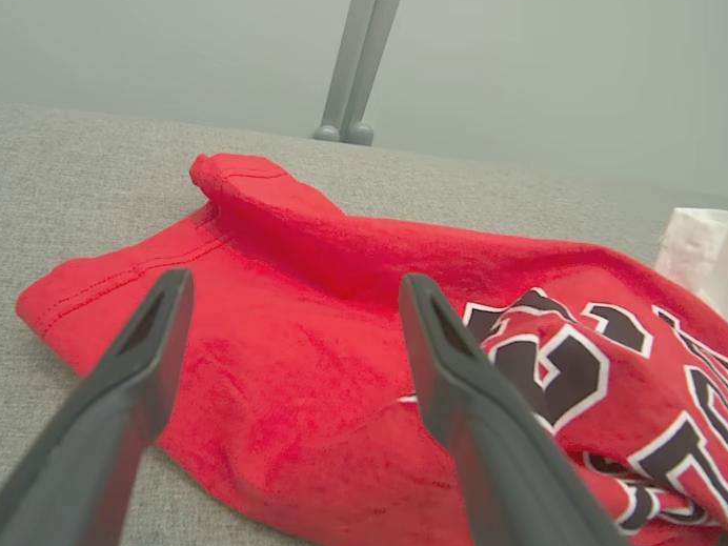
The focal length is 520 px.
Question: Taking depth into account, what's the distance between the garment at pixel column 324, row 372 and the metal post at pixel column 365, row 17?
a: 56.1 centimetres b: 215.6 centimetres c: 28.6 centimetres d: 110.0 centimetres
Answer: a: 56.1 centimetres

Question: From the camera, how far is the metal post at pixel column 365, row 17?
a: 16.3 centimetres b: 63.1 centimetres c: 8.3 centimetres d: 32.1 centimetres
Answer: b: 63.1 centimetres

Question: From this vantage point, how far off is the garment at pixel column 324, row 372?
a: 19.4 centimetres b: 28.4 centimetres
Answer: a: 19.4 centimetres

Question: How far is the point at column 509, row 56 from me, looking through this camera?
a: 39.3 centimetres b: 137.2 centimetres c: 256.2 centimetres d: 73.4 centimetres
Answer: d: 73.4 centimetres

